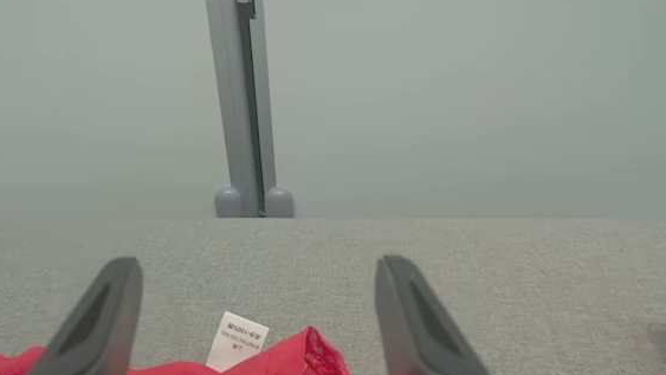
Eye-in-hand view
Prompt: Would the spot at pixel (195,112) be farther from the viewpoint than the spot at pixel (239,263)? (Y/N)
Response: Y

Prompt: Would the spot at pixel (551,275) be farther from the viewpoint than the spot at pixel (416,148)? (Y/N)
Response: N

Prompt: Would the spot at pixel (218,243) be farther from the viewpoint than the spot at pixel (90,213)? (Y/N)
Response: N

Prompt: Where along the depth axis is the spot at pixel (430,117), counting from the camera (cm)?
Response: It's about 77.0cm away.

Prompt: How far would I have to move to get from the spot at pixel (416,148) to the spot at pixel (551,275) in a straight line (cm)?
Response: That's roughly 40.1cm.

Prompt: Distance, the spot at pixel (90,213) to the spot at pixel (195,112) (cm)?
Response: Roughly 24.8cm.

